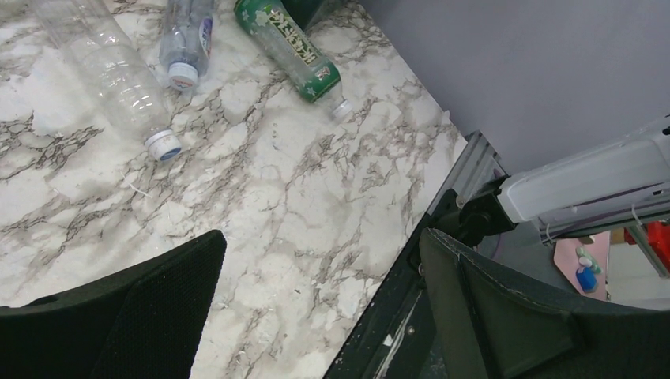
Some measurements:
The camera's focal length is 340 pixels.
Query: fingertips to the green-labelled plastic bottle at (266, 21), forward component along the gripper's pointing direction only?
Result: Along the gripper's pointing direction, the green-labelled plastic bottle at (266, 21) lies ahead of the fingertips by 0.406m.
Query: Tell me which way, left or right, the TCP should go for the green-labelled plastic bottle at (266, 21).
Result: The lateral correction needed for the green-labelled plastic bottle at (266, 21) is to the left.
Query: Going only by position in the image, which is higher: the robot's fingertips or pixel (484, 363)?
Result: The robot's fingertips are higher in the image.
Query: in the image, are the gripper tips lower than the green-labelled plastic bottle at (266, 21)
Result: Yes.
